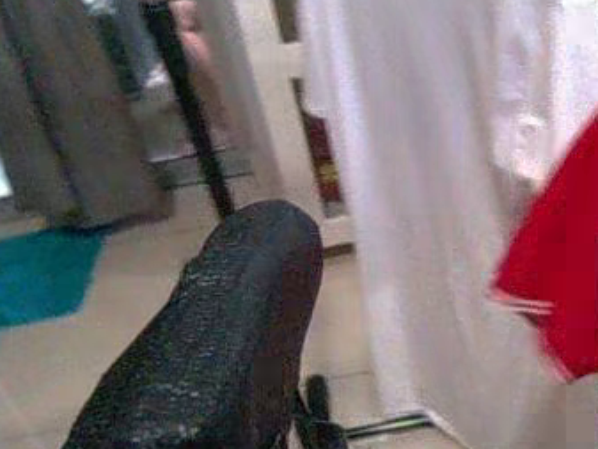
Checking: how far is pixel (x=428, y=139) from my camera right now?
740 millimeters

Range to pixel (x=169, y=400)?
65 millimeters

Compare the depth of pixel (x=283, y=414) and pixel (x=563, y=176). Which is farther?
pixel (x=563, y=176)

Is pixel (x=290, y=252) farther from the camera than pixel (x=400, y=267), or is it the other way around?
pixel (x=400, y=267)

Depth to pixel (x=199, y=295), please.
77 millimeters

